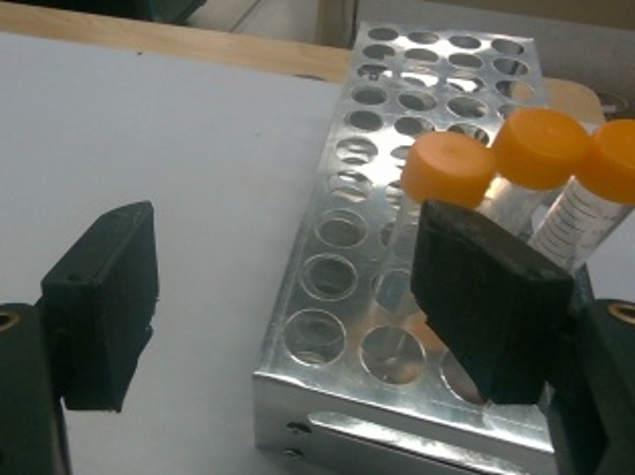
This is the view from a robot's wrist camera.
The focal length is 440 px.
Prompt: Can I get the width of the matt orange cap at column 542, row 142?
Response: 2.0 cm

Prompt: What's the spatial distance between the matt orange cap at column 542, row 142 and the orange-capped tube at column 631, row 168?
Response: 2.0 cm

